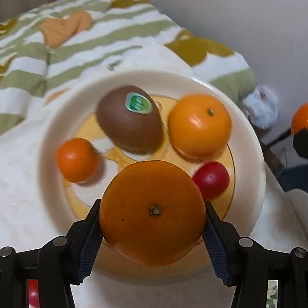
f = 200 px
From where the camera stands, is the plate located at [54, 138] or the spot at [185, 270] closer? The nearer one is the spot at [185, 270].
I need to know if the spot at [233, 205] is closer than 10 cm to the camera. No
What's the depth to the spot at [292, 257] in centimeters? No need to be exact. Close to 6 cm.
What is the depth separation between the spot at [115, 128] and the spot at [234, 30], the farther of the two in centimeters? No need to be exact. Just about 43 cm.
